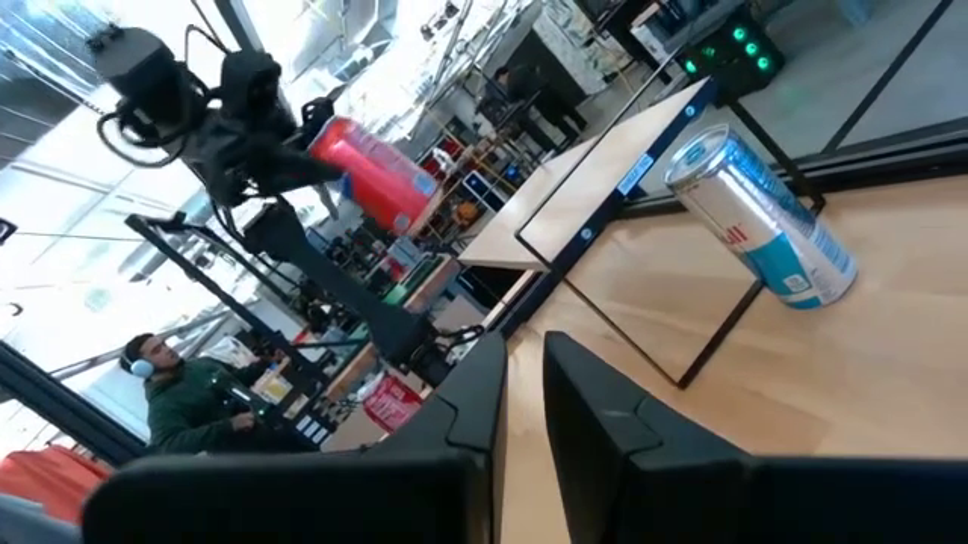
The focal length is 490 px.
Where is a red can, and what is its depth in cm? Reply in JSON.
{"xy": [390, 189], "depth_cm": 45.2}
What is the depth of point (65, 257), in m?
3.361
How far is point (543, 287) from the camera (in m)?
0.794
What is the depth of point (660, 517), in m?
0.055
